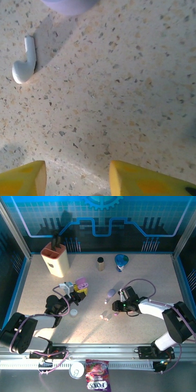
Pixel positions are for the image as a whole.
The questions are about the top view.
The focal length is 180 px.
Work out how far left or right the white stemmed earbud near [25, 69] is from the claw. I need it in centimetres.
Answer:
Estimate: 3.5 cm left.
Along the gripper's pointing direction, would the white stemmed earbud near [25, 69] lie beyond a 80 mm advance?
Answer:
No
